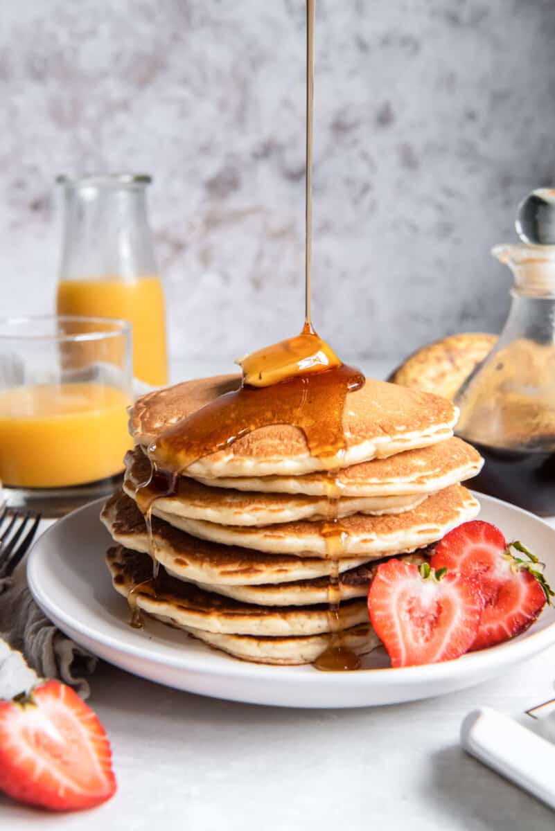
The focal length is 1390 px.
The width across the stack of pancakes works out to 5.0 inches.
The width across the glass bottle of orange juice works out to 2.3 inches.
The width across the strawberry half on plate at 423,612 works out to 1.4 inches.
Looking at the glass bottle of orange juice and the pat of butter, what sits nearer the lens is the pat of butter.
